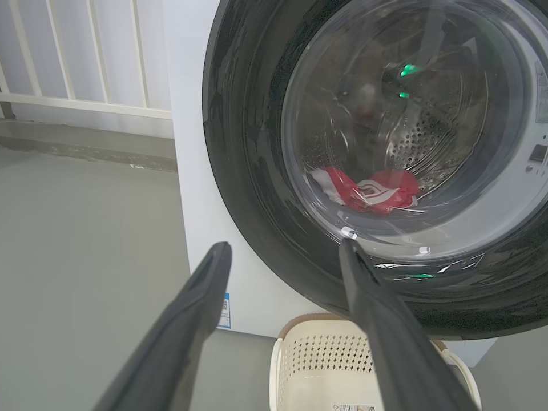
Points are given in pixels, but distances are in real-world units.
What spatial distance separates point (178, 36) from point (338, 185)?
0.27 m

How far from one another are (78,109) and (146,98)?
11.07 inches

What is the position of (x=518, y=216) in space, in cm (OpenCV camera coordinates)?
(32.5, 1.5, 34.7)

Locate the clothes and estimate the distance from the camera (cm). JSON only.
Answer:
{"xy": [367, 191], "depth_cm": 40.5}

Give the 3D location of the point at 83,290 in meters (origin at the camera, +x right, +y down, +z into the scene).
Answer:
(-0.386, 0.173, 0.588)

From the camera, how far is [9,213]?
0.76 meters

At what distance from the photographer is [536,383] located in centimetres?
50.4

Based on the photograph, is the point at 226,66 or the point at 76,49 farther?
the point at 76,49

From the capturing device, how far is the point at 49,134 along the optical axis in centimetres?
109.2

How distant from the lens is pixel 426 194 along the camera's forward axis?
1.270 feet

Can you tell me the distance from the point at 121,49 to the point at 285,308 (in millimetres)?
949

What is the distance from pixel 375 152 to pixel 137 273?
0.56 metres

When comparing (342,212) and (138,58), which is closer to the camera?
(342,212)

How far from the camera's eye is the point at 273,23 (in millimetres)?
255

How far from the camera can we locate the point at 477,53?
0.28 metres

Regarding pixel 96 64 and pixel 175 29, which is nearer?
pixel 175 29

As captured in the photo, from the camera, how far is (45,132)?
1104 millimetres

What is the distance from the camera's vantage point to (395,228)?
40.2 cm
